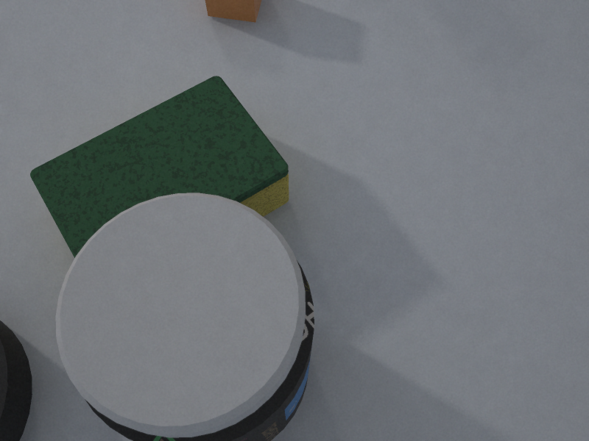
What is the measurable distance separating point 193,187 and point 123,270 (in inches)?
3.73

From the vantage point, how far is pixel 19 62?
332mm

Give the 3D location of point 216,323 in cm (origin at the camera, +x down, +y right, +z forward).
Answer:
(2.9, -2.2, 16.1)

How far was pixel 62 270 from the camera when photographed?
0.278 m

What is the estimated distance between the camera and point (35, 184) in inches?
10.19

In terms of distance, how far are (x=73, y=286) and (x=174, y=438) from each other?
0.174 feet

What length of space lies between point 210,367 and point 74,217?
0.128 metres

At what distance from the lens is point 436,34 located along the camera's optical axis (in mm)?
341

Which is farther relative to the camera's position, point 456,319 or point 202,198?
point 456,319

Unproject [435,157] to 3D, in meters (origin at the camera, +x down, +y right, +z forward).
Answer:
(-0.034, 0.076, 0.305)

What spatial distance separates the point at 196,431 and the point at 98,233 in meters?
0.066

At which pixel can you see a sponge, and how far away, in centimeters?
(165, 162), 26.3 centimeters

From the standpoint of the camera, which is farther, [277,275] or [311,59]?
[311,59]

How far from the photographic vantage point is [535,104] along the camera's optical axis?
320mm

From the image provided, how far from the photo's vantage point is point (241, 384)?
0.506 ft

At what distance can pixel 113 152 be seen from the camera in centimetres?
26.5

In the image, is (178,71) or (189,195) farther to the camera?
(178,71)

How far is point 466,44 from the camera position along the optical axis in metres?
0.338
